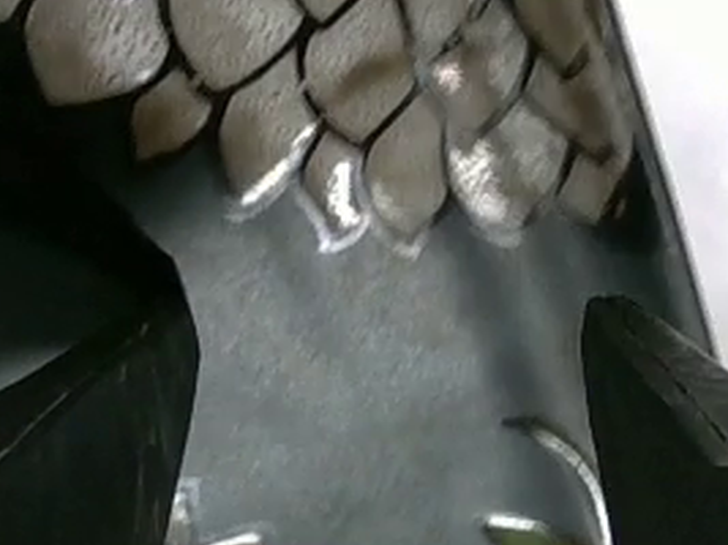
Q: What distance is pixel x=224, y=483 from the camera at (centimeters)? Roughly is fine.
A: Roughly 16 cm.
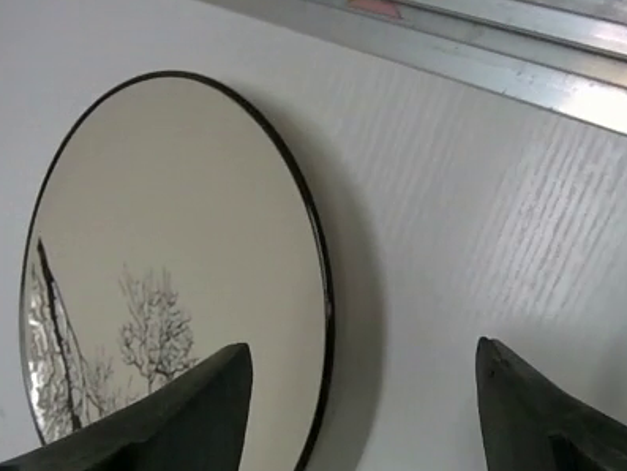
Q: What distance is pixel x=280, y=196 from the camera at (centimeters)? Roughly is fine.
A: Roughly 25 cm.
